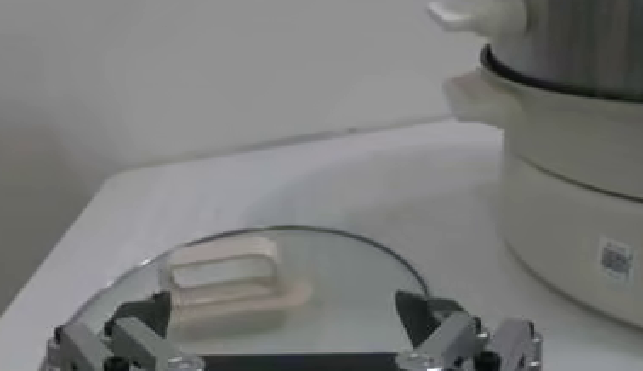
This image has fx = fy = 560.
[INFO] camera range to the cover located at <352, 261>: 46.5 centimeters
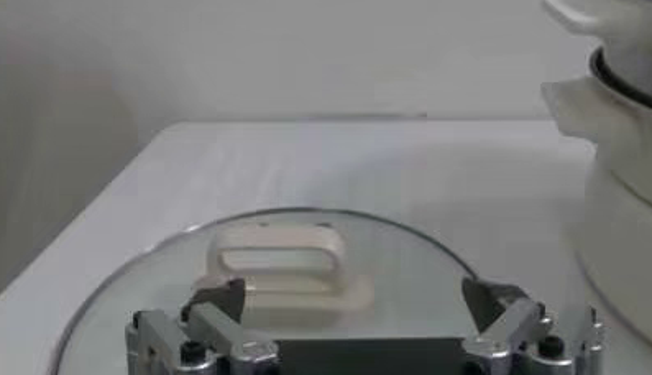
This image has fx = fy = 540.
[INFO] camera range to point <429, 150>: 59.8 centimeters
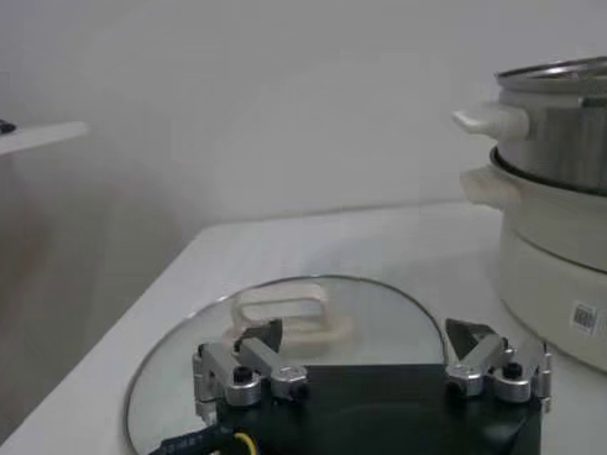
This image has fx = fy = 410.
[INFO] camera range to point <560, 338>: 30.3 centimeters
